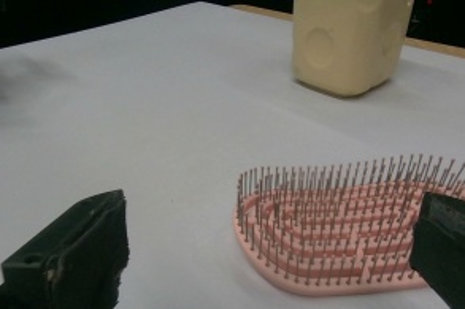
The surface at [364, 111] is 0.0 centimeters above the tabletop.
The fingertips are 6.7 centimeters off the tabletop.
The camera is 14.5 centimeters above the tabletop.
